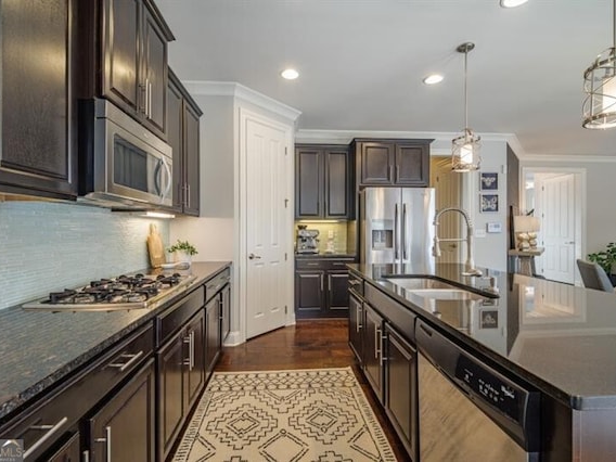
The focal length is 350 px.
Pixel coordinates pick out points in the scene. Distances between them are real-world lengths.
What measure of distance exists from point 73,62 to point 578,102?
520 centimetres

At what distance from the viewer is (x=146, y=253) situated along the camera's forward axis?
3044mm

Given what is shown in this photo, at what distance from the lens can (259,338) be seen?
3956mm

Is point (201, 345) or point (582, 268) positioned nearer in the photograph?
point (201, 345)

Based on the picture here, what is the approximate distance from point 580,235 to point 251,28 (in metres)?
7.69

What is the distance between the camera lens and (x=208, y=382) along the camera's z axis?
9.15ft

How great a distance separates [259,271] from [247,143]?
1.47m

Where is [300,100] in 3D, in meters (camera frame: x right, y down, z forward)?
(-0.09, -1.55, 4.13)

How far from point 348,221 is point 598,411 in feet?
15.7

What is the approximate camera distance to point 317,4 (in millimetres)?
2368

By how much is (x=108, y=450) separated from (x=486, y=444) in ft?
3.78

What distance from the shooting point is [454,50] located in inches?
118

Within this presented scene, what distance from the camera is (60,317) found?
1.34m

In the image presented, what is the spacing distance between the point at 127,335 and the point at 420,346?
119 centimetres

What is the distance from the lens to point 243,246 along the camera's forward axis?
384cm

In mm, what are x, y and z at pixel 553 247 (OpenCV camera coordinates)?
(5446, 373, 7844)

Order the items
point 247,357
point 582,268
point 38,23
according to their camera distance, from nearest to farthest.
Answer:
point 38,23 → point 247,357 → point 582,268

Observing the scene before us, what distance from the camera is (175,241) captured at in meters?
3.68

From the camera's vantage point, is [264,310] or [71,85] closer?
[71,85]

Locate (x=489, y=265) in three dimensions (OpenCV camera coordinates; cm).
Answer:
(294, 55, 571)

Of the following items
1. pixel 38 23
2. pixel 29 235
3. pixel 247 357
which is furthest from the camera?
pixel 247 357

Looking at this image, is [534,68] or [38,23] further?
[534,68]

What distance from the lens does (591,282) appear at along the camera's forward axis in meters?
3.94
